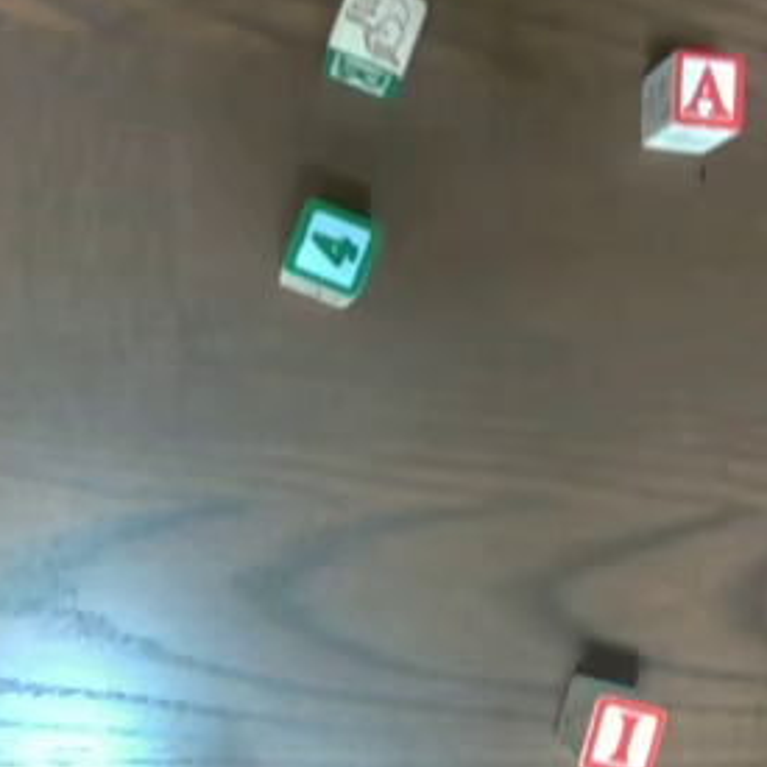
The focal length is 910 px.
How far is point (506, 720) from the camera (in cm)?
38.1
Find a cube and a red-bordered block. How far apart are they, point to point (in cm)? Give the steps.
Cube: pixel (380, 20), depth ≈ 33.5 cm
Red-bordered block: pixel (628, 726), depth ≈ 35.7 cm
Difference across the image ≈ 28.6 cm
Depth difference = 35.7 − 33.5 = 2.2 cm
Total distance = √(difference across the image² + depth difference²) = √(28.6² + 2.2²) = 28.7 cm
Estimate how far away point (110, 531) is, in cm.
35.5
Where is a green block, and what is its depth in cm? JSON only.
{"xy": [355, 71], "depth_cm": 34.9}
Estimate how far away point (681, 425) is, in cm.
38.9
